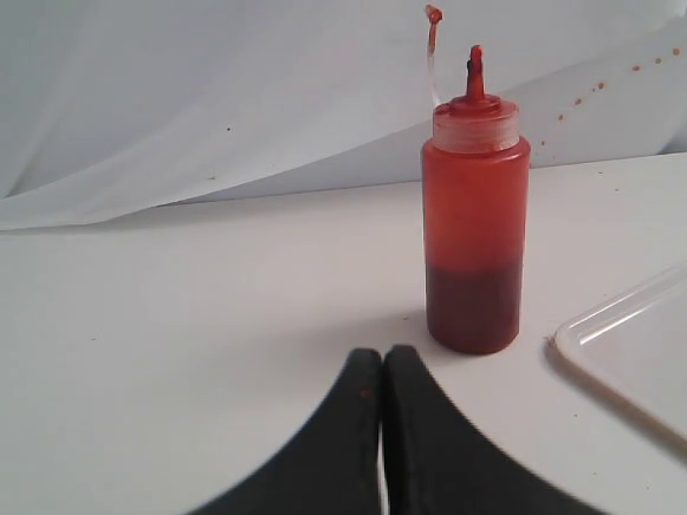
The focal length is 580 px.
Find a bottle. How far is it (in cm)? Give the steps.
Pixel: (475, 225)
Endpoints: (465, 353), (481, 47)
Span in the image = sqrt((481 - 465)^2 + (353 - 47)^2) = 306 px
Actual span ≈ 20.0 cm
Distance = focal length * actual span / span in the image = 580 * 20.0 / 306 = 37.9 cm
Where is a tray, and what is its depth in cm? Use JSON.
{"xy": [591, 333], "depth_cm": 41.5}
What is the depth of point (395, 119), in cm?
61.8
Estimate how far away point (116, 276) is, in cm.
53.7
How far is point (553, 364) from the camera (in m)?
0.392
